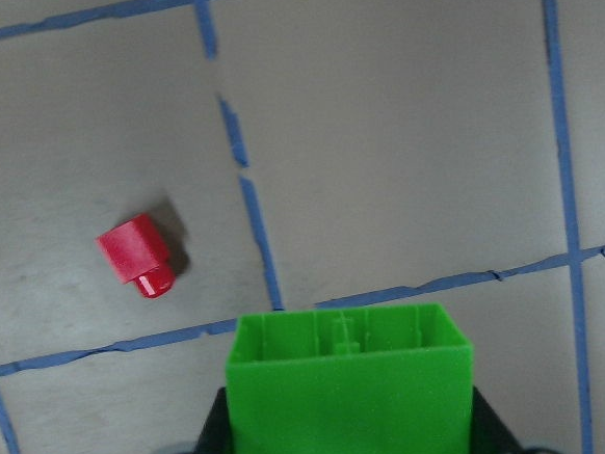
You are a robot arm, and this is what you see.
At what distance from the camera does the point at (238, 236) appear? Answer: About 36.6 cm.
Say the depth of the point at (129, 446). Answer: Its depth is about 40.1 cm.
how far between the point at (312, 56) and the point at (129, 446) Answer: I'd say 34.3 cm.
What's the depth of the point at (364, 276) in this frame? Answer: I'd estimate 37.6 cm.
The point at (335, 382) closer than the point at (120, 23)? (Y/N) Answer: Y
